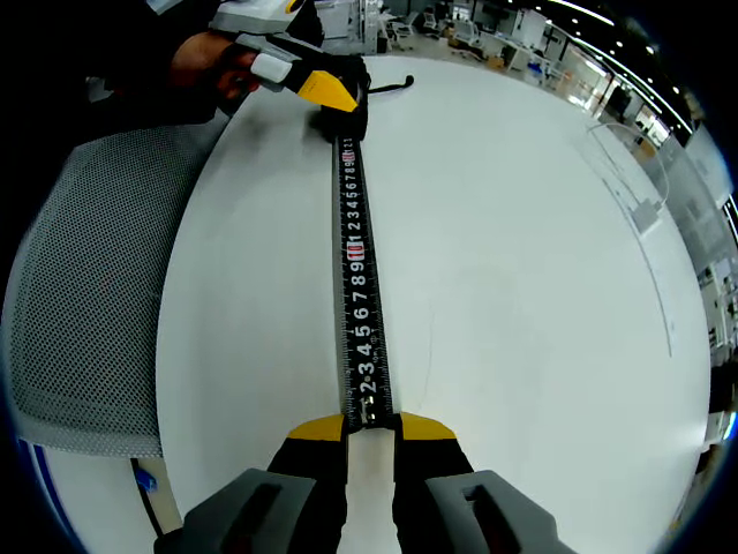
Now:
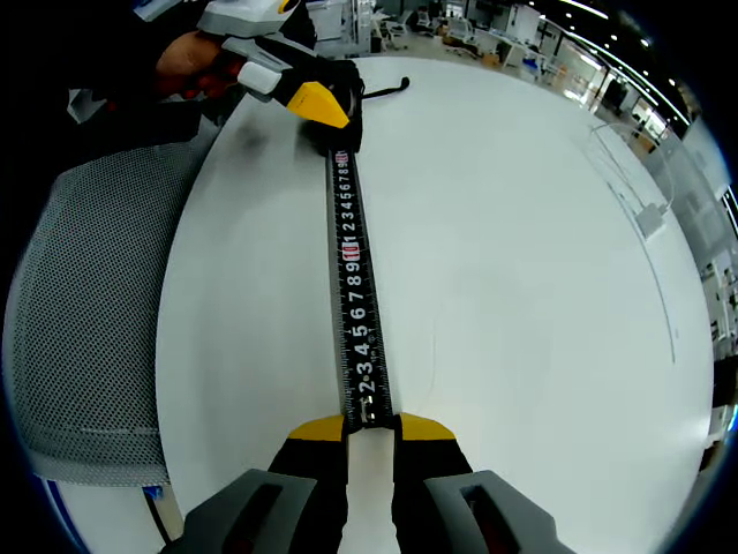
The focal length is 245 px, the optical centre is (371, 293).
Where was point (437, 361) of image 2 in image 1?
[434, 339]
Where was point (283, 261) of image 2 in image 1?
[288, 241]
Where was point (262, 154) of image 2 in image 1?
[270, 143]
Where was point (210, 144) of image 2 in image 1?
[220, 133]
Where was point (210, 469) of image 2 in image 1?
[205, 446]
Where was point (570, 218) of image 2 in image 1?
[565, 213]
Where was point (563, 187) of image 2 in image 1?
[560, 184]
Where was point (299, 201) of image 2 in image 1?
[305, 187]
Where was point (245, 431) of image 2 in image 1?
[242, 405]
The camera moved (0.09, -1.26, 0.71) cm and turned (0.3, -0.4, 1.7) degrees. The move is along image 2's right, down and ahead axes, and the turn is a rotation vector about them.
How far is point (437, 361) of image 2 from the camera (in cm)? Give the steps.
Same point in image 1: (434, 339)
Lens distortion: small
Without the rotation = (434, 339) rotated by (-0.3, 0.4, -1.7) degrees = (437, 338)
Parallax in y = 338 − 361 = -23 px
Pixels from centre = 338 − 293 = 45 px
Depth = (focal length × move down − pixels from centre × move ahead) ÷ parallax = (245 × (-1.26) − 45 × 0.71) ÷ (-23) = (-308.7 − 31.95) ÷ (-23) = -340.65 ÷ (-23) = 14.8 cm
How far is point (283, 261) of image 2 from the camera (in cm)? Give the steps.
Same point in image 1: (288, 241)
Lens distortion: small
Without the rotation = (288, 241) rotated by (-0.3, 0.4, -1.7) degrees = (289, 245)
Parallax in y = 245 − 261 = -16 px
Pixels from centre = 245 − 293 = -48 px
Depth = (focal length × move down − pixels from centre × move ahead) ÷ parallax = (245 × (-1.26) − (-48) × 0.71) ÷ (-16) = (-308.7 − (-34.08)) ÷ (-16) = -274.62 ÷ (-16) = 17.2 cm
